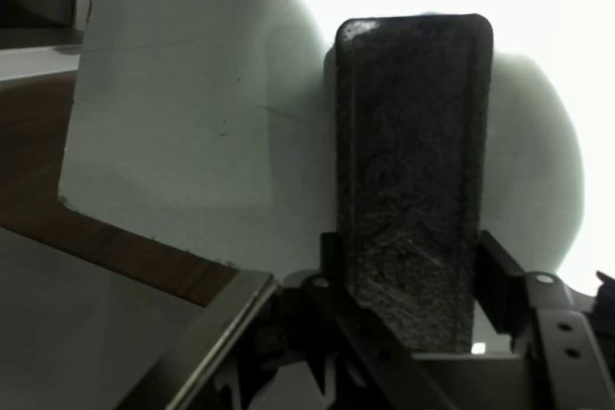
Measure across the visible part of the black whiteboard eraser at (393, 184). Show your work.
Actual size ≈ 5.0 cm
Opposite edges: (337, 184), (482, 184)
Apparent size = 482 - 337 = 145 px
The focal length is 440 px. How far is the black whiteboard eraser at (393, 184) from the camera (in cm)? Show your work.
Depth = focal length * actual size / apparent size = 440 * 5.0 / 145 = 15.2 cm
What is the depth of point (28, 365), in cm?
30.2
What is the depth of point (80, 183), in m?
0.194
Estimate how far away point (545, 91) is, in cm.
15.5
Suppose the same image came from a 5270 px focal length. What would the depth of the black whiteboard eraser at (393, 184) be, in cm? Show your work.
Depth = focal length * actual size / apparent size = 5270 * 5.0 / 145 = 181.7 cm
